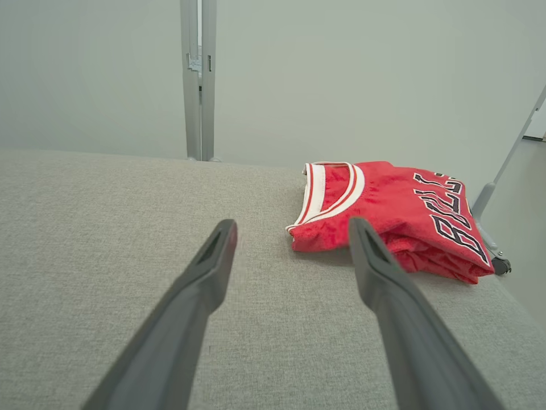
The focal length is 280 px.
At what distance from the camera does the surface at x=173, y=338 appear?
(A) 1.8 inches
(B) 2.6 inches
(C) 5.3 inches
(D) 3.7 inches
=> B
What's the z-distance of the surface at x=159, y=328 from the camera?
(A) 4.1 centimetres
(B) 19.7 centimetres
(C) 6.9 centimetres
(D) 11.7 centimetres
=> C
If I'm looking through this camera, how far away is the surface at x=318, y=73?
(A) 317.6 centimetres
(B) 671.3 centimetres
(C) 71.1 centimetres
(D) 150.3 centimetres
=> C
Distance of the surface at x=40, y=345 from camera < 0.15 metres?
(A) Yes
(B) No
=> B
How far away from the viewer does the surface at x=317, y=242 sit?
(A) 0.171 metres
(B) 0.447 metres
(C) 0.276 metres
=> C
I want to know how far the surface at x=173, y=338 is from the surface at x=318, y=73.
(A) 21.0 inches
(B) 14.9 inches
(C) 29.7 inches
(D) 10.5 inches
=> C
